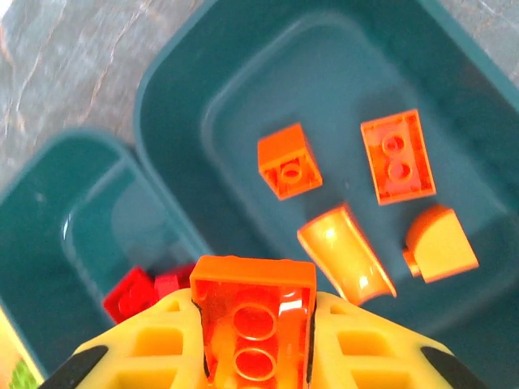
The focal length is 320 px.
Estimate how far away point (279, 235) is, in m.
0.23
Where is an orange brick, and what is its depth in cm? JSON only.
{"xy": [256, 303], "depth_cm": 7.9}
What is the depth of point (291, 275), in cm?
7.8
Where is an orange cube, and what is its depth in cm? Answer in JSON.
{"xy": [287, 165], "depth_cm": 19.8}
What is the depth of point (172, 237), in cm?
25.8
